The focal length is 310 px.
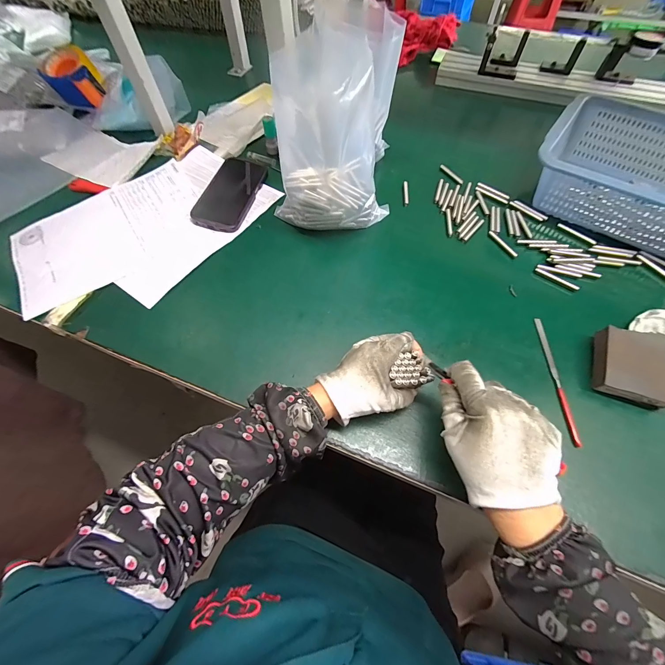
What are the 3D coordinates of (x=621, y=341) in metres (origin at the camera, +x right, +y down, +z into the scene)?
(0.329, 0.010, 0.356)

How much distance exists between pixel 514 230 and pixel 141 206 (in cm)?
61.2

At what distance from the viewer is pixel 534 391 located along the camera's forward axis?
363 millimetres

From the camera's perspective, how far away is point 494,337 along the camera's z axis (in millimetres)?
399

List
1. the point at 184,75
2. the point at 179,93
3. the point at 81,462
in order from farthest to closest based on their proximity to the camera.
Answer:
the point at 184,75 → the point at 179,93 → the point at 81,462

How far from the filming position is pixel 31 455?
502mm

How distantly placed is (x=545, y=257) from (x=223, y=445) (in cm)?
49.7

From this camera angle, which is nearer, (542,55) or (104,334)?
(104,334)

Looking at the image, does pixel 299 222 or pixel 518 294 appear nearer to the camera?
pixel 518 294

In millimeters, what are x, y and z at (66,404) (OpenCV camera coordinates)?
(-522, 142, 612)

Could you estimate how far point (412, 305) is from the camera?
0.423 m

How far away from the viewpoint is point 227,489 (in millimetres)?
269

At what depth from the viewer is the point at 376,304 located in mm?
427

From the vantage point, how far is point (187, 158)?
58.4 cm

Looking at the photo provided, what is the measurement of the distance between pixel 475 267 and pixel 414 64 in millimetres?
695

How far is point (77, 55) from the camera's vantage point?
0.682m

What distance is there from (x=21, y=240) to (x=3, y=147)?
0.880 feet

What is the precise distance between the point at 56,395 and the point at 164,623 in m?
0.583

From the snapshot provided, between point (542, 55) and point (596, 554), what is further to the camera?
point (542, 55)

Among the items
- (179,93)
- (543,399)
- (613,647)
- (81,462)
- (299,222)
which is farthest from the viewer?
(179,93)

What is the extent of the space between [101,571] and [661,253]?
2.364 ft

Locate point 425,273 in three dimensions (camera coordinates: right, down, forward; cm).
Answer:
(13.4, -8.6, 45.0)

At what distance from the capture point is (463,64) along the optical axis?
71.4cm
